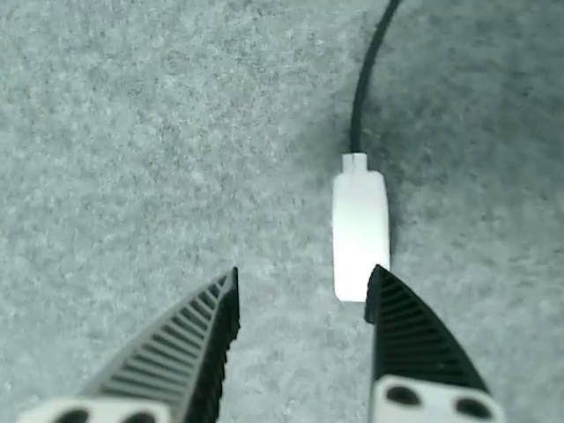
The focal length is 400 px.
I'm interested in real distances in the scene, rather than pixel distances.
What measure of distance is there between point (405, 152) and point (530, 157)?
0.048 metres

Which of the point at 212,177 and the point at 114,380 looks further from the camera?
the point at 212,177

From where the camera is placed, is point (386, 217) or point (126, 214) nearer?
point (386, 217)

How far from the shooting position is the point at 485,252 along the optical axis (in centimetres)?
16.9

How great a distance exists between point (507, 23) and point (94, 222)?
0.216 meters

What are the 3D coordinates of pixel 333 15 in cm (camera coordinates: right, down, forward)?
(2.3, -8.4, 17.0)

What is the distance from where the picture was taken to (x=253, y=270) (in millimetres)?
198

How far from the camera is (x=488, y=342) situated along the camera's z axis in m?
0.174

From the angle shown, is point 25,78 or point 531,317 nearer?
point 531,317

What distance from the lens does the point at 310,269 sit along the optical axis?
190 millimetres

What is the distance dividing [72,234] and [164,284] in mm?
61

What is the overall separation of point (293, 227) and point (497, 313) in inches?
3.78

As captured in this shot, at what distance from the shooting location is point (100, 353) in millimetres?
233

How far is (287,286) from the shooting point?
0.639 feet

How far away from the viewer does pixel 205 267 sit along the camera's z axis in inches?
8.08

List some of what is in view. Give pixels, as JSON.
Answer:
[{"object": "black cord", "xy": [365, 77]}]

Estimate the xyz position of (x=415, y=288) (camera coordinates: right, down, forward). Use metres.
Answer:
(0.061, 0.034, 0.179)

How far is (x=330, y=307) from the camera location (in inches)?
7.50
